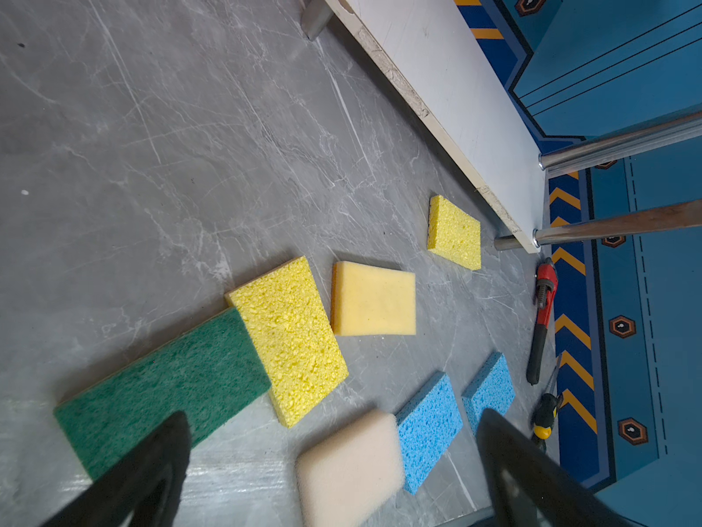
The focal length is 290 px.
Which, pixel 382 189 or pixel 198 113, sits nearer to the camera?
pixel 198 113

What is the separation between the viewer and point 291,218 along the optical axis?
0.285 metres

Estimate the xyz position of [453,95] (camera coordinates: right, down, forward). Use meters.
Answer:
(0.131, -0.204, 0.386)

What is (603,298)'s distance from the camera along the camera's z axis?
711 millimetres

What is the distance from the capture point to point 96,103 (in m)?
0.194

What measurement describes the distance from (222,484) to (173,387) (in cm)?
8.8

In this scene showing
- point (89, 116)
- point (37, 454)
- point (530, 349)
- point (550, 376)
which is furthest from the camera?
point (550, 376)

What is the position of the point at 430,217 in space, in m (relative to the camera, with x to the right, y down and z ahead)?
(0.113, -0.063, 0.429)

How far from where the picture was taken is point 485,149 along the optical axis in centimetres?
43.0

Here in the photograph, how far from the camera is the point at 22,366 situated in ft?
0.528

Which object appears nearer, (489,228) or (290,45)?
(290,45)

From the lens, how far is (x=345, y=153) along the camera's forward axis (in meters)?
0.340

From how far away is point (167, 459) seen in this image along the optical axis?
0.078m

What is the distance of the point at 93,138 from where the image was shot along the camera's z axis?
7.53 inches

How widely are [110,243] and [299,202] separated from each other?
0.158 meters

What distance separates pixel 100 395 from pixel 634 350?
2.919 ft

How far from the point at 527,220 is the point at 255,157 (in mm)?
444
